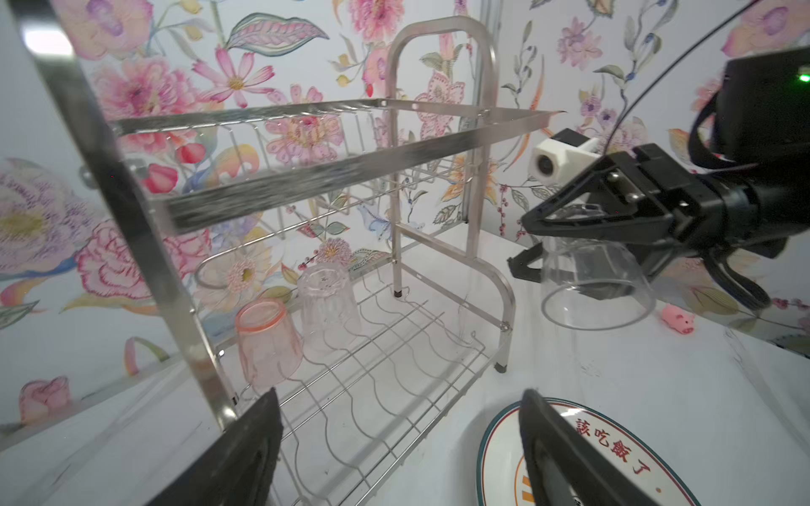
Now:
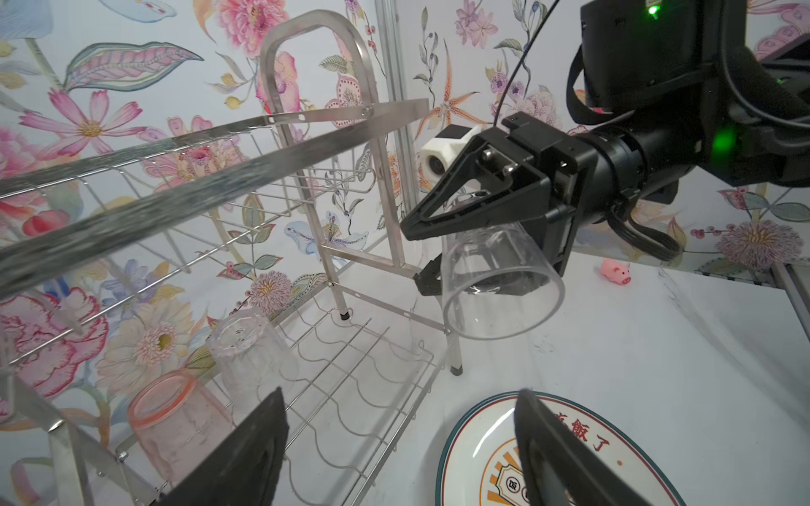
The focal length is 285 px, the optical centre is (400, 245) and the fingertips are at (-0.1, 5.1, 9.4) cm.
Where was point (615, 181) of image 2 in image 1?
[724, 228]
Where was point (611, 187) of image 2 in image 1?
[717, 232]
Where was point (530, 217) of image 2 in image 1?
[638, 242]
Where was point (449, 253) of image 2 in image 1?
[557, 253]
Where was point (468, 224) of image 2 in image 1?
[584, 234]
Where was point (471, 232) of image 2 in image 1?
[582, 240]
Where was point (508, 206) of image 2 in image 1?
[626, 228]
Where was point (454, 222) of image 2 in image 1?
[573, 229]
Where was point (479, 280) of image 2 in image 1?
[587, 282]
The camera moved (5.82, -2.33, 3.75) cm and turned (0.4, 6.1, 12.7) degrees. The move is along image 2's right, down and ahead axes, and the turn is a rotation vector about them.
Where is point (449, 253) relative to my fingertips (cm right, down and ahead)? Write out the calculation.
Same point in image 1: (557, 253)
Lens distortion: small
Without the rotation = (557, 253) rotated by (-0.4, -6.1, -12.7) degrees = (518, 225)
Parallax in x = 518 - 449 = 69 px
Pixels from centre = 518 - 400 = 118 px
Depth = (focal length * move right - pixels from centre * move ahead) / parallax = (285 * 5.82 - 118 * 3.75) / 69 = (1658.7 - 442.5) / 69 = 1216.2 / 69 = 17.6 cm
Right of the camera = (x - centre x) * depth / focal length = (449 - 400) * 17.6 / 285 = 3.0 cm
Down from the camera = (y - centre y) * depth / focal length = (253 - 245) * 17.6 / 285 = 0.5 cm
From the fingertips = (right, down, depth) - fingertips = (3.0, 0.5, 17.6) - (-0.1, 5.1, 9.4) = (3.1, -4.6, 8.2) cm
Would the fingertips close on that exact spot? no
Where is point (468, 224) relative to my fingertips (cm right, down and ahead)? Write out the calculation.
Same point in image 1: (584, 234)
Lens distortion: small
Without the rotation = (584, 234) rotated by (-0.4, -6.1, -12.7) degrees = (538, 202)
Parallax in x = 538 - 468 = 70 px
Pixels from centre = 538 - 400 = 138 px
Depth = (focal length * move right - pixels from centre * move ahead) / parallax = (285 * 5.82 - 138 * 3.75) / 70 = (1658.7 - 517.5) / 70 = 1141.2 / 70 = 16.3 cm
Right of the camera = (x - centre x) * depth / focal length = (468 - 400) * 16.3 / 285 = 3.9 cm
Down from the camera = (y - centre y) * depth / focal length = (224 - 245) * 16.3 / 285 = -1.2 cm
From the fingertips = (right, down, depth) - fingertips = (3.9, -1.2, 16.3) - (-0.1, 5.1, 9.4) = (4.0, -6.3, 6.9) cm
Would the fingertips close on that exact spot? no
